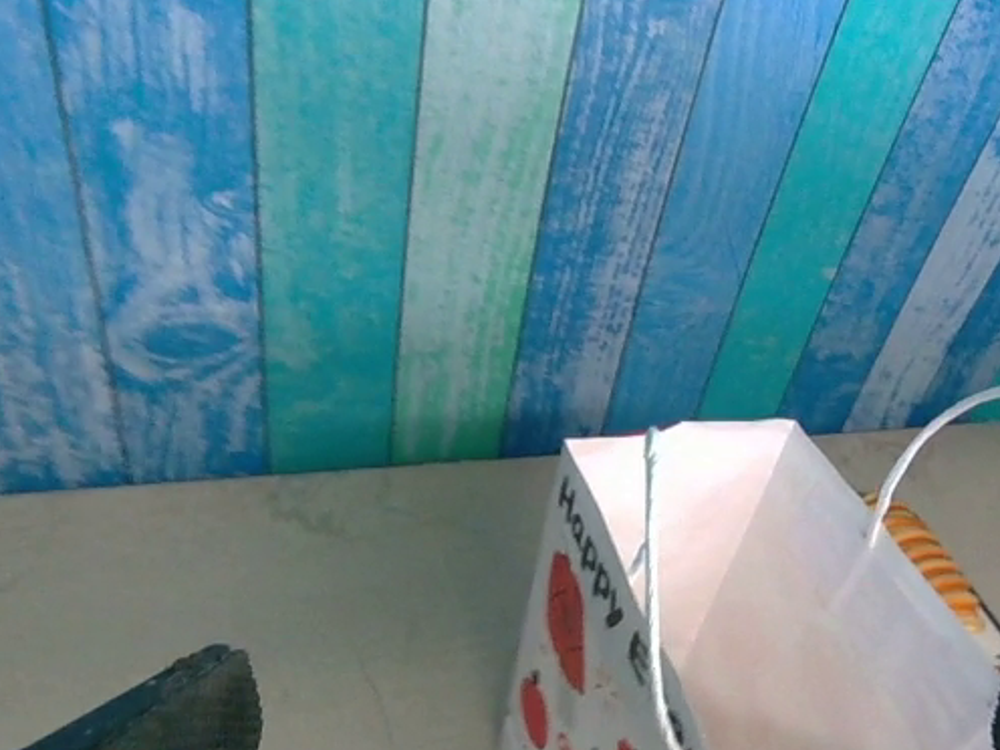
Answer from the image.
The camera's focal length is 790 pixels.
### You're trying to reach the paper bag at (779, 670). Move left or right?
Right, judging by the image.

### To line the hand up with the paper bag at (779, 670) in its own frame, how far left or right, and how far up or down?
You'd move 71 mm to the right and 198 mm down.

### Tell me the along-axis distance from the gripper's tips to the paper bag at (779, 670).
Roughly 199 mm ahead of the tips.

